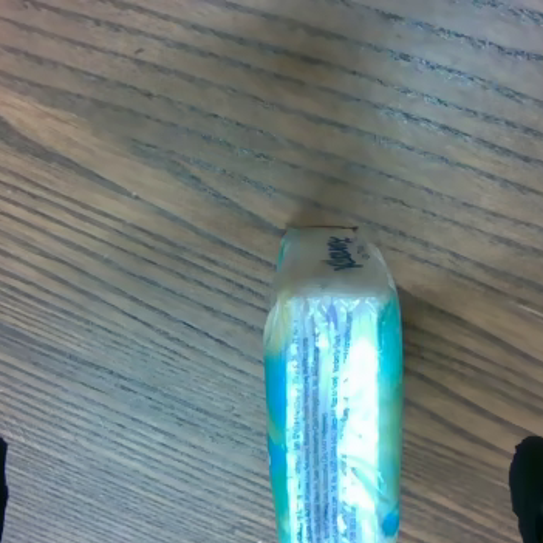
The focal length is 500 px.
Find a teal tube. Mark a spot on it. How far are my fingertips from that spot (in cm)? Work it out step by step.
Where the fingertips would meet: pixel (269, 460), depth: about 9.5 cm
Teal tube: pixel (336, 404), depth: about 10.4 cm
Forward = object depth - fingertip depth = 10.4 - 9.5 = 0.9 cm
Right of the fingertips: about 1.4 cm
Down from the fingertips: about -0.8 cm
Distance = sqrt(forward^2 + right^2 + down^2) = sqrt(0.9^2 + 1.4^2 + (-0.8)^2) = 1.8 cm
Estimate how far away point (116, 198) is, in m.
0.149
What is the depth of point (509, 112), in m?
0.132
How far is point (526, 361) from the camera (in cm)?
15.2
